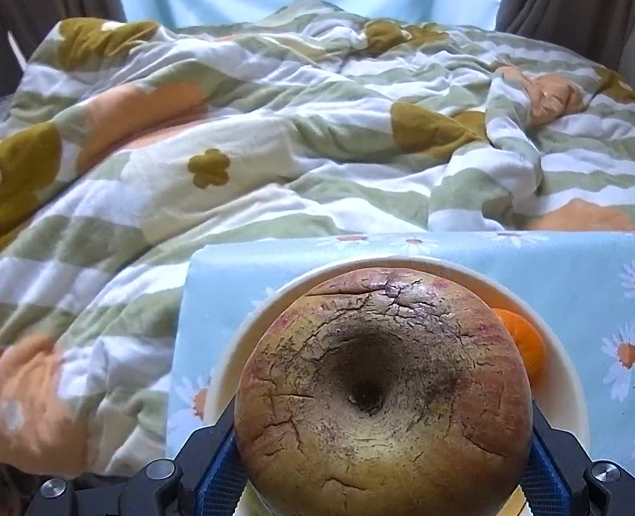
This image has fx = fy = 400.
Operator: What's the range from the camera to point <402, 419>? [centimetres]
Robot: 6.7cm
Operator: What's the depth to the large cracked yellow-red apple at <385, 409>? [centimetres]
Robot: 7.1cm
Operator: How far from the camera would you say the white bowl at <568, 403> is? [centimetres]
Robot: 17.7cm
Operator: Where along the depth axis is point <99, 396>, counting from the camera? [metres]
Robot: 0.416m
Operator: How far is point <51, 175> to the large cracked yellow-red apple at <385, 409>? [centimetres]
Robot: 72.7cm
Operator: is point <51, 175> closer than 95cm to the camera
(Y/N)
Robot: Y
